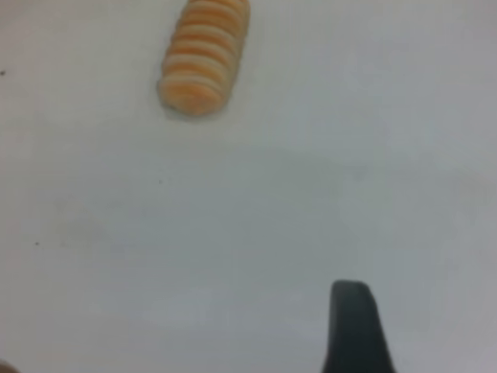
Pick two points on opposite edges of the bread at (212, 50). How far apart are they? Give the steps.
True size ≈ 6.2 cm
Opposite edges: (172, 37), (239, 60)
Size in the image = √((239 − 172)² + (60 − 37)²) = 71 px
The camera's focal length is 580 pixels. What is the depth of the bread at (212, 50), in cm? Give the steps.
Depth = focal length × true size ÷ size in the image = 580 × 6.2 ÷ 71 = 50.6 cm
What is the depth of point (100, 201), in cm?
46.2
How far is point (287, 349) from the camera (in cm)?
41.7
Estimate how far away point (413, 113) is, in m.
0.534
